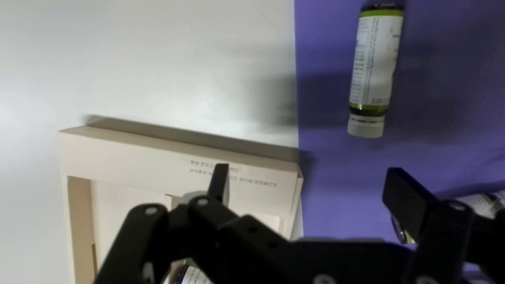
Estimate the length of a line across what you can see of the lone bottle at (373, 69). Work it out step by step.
True span ≈ 2.4 cm
Endpoints: (353, 66), (394, 72)
Span in pixels = √((394 − 353)² + (72 − 66)²) = 41 px
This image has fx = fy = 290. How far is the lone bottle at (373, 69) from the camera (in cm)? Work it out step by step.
Depth = focal length × true span ÷ span in pixels = 290 × 2.4 ÷ 41 = 17.0 cm
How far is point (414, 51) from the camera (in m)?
0.185
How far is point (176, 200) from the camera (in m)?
0.222
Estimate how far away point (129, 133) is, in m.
0.234
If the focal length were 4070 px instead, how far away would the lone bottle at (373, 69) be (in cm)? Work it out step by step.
Depth = focal length × true span ÷ span in pixels = 4070 × 2.4 ÷ 41 = 238.2 cm
